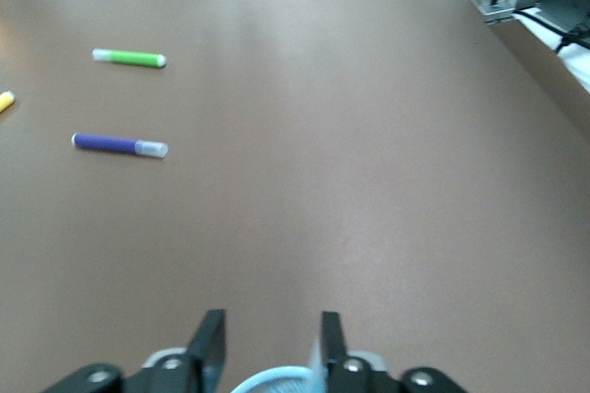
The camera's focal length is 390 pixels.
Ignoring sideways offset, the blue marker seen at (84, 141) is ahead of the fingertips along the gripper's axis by 0.32 meters.
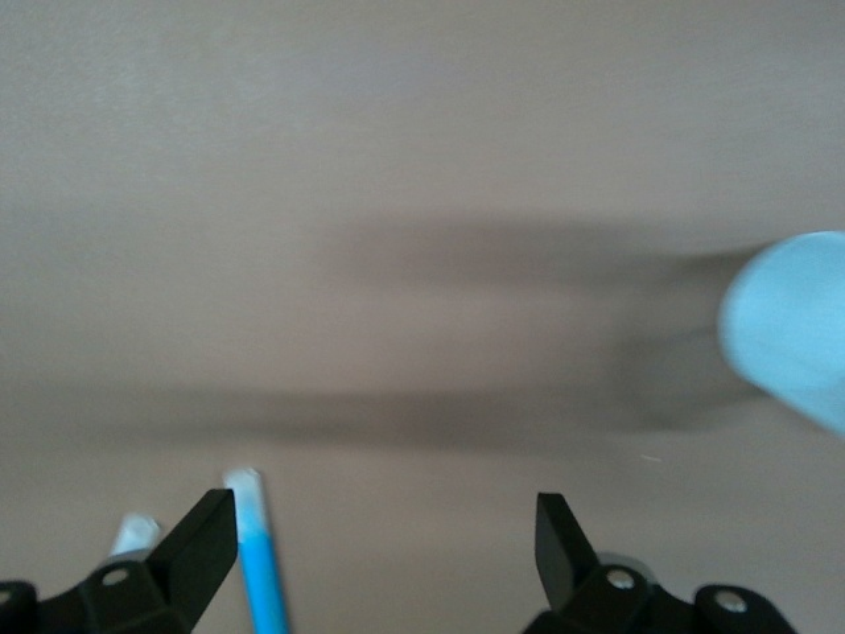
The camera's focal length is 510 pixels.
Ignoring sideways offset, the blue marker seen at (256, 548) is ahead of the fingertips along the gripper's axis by 0.09 meters.
